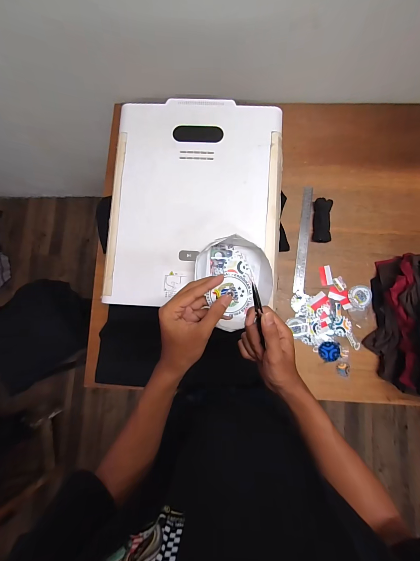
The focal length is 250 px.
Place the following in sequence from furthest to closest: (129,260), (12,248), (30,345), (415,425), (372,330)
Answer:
1. (12,248)
2. (415,425)
3. (30,345)
4. (372,330)
5. (129,260)

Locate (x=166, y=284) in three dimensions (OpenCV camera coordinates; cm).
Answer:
(-10.0, 1.0, 57.8)

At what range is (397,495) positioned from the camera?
1.339m

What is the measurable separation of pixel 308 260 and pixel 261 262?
0.243m

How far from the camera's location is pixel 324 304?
0.719 meters

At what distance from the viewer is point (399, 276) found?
2.128 feet

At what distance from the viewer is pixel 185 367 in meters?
0.351

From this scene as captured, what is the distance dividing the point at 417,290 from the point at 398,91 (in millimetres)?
598

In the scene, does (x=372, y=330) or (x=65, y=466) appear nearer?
(x=372, y=330)

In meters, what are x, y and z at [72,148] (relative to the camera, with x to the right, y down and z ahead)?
(-0.882, -0.850, 1.625)

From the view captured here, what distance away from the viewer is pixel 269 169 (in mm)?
597

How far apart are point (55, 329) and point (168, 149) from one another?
87.0cm

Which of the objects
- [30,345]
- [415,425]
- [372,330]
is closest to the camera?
[372,330]

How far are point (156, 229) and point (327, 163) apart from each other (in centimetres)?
56.5

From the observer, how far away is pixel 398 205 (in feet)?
2.456

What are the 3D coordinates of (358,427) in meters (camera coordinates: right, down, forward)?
(0.822, 0.813, 1.395)

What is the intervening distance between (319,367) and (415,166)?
0.675 meters

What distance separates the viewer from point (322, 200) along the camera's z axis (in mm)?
727

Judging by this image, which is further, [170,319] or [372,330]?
[372,330]

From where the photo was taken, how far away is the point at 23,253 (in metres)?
1.615

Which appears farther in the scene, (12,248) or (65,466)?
(12,248)

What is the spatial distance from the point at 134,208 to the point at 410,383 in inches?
31.08

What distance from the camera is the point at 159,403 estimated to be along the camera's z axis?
347 millimetres
